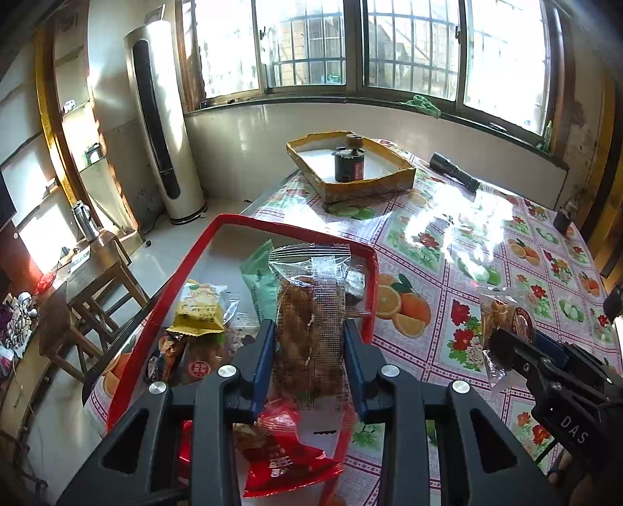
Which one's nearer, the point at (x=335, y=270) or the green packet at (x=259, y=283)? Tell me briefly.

the point at (x=335, y=270)

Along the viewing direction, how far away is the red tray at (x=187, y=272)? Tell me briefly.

Its depth is about 24.6 centimetres.

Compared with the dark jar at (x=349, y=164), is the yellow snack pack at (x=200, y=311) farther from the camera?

no

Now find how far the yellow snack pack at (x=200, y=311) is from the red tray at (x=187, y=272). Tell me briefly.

approx 8.2 centimetres

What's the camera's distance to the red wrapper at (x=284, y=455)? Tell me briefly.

It's 12.5 centimetres away.

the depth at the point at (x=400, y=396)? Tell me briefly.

It's 6.5 centimetres away.

